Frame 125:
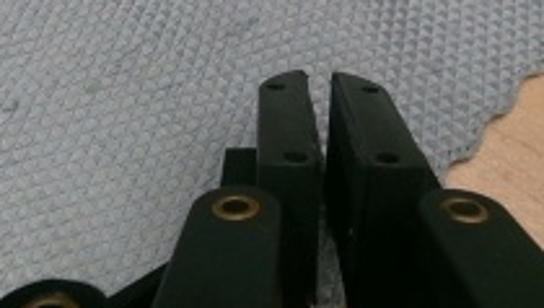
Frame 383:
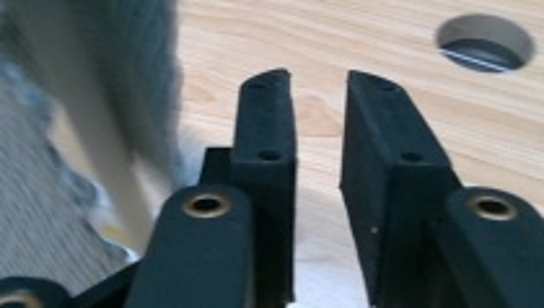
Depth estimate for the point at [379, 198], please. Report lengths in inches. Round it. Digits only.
3

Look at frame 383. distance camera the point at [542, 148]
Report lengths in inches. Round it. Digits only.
10

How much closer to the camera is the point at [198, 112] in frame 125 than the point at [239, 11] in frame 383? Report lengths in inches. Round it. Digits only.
9

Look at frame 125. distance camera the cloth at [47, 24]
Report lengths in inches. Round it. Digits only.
5

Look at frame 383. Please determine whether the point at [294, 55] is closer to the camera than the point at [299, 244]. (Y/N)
N

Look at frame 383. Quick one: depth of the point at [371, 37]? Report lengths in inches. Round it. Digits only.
12

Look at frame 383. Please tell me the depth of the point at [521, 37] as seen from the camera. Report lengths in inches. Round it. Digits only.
11

